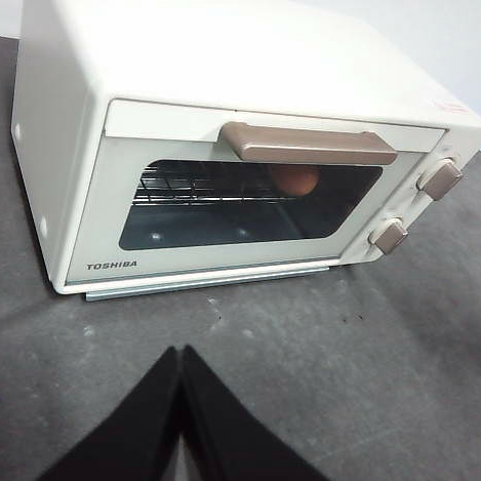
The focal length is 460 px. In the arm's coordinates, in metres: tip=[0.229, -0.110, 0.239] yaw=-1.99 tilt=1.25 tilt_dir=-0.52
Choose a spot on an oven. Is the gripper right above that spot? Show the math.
Oven: at (246, 154)
Where the gripper would land: below the image
Gap right in the image ≈ 0.047 m
Gap up in the image ≈ 0.171 m
Image right, in the arm's axes = (cos(yaw), sin(yaw)) = (cos(-1.99), sin(-1.99)) = (-0.407, -0.913)
Image up, in the arm's axes = (-sin(yaw), cos(yaw)) = (0.913, -0.407)
Move = gap right · image right + gap up · image up = 0.047 · (-0.407, -0.913) + 0.171 · (0.913, -0.407) = (0.137, -0.113) m
New position = tip + move = (0.229, -0.110) + (0.137, -0.113) = (0.366, -0.223) m
Length of the move = √(0.137² + (-0.113)²) = 0.178 m
Lined up (within 0.02 m)? 0.178 ≥ 0.02, so no
